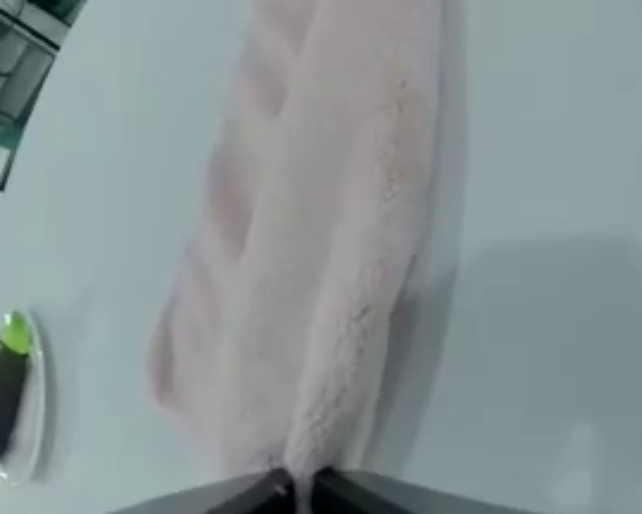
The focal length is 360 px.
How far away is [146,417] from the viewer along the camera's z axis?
0.559ft

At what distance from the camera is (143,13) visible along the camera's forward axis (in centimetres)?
31.3

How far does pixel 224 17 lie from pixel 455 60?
17.9 centimetres

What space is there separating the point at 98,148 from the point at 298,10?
0.648ft

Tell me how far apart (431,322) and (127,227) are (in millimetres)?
196

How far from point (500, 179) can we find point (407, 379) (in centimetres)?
8.2

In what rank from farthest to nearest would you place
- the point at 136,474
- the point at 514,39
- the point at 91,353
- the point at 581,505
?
the point at 91,353
the point at 136,474
the point at 514,39
the point at 581,505

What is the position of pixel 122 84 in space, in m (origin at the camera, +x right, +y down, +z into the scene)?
(-0.173, -0.158, 0.281)

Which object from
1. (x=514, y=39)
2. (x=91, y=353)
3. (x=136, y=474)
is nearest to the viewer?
(x=514, y=39)

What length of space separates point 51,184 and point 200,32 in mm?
206

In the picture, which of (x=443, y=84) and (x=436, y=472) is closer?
(x=436, y=472)

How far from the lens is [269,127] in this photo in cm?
17.0

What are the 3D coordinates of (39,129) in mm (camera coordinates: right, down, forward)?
(-345, -169, 366)

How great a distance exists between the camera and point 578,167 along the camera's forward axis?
118 millimetres

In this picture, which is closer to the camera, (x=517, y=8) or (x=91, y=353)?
(x=517, y=8)

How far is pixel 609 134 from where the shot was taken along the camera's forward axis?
0.379 feet

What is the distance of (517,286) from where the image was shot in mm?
117

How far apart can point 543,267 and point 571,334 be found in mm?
24

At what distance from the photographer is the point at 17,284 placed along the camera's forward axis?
0.937 feet

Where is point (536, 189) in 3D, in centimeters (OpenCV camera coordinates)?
(7.9, -2.6, 12.3)

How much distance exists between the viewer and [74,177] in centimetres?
27.6

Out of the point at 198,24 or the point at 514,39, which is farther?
the point at 198,24

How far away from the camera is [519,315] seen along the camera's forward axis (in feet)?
0.375
